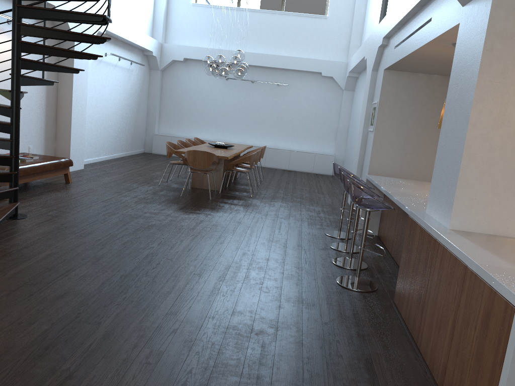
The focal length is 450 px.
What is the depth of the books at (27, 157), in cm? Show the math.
Opposite edges: (19, 157), (39, 157)
Real span ≈ 31.5 cm
Span in pixels = 39 - 19 = 20 px
Distance from the camera = focal length × real span / span in pixels = 450 × 31.5 / 20 = 708.8 cm
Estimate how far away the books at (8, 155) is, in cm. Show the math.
Opposite edges: (1, 154), (23, 155)
Real span ≈ 34.9 cm
Span in pixels = √((23 - 1)² + (155 - 154)²) = 22 px
Distance from the camera = focal length × real span / span in pixels = 450 × 34.9 / 22 = 713.9 cm
